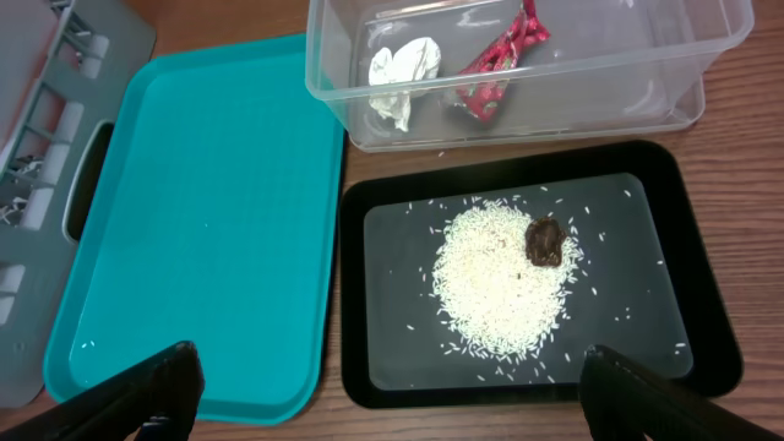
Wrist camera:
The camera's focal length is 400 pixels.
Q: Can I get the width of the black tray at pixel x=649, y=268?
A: Probably around 7.5 in.
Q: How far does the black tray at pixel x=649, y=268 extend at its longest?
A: Roughly 10.7 in.
